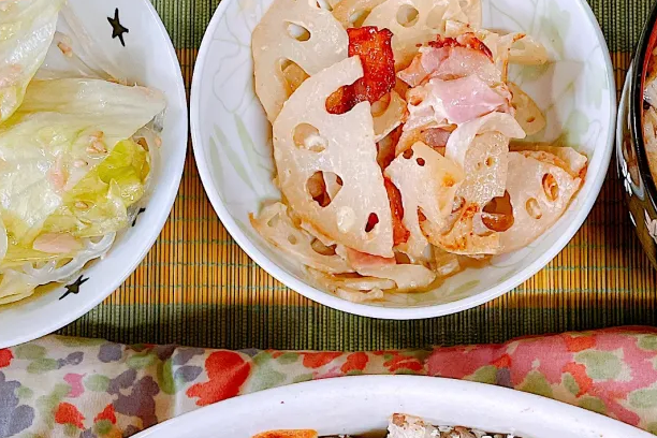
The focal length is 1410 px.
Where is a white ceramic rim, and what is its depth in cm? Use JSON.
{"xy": [480, 402], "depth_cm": 39.5}
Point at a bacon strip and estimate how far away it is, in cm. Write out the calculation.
Pixel: (371, 66)
Opposite edges: (346, 112), (383, 27)
Size in pixels = sqrt((383 - 346)^2 + (112 - 27)^2) = 93 px
Actual size: about 2.7 cm
Distance from the camera = focal length * actual size / size in pixels = 1410 * 2.7 / 93 = 40.9 cm
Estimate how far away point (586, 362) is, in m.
0.43
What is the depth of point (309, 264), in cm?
41.4
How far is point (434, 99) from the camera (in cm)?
40.0
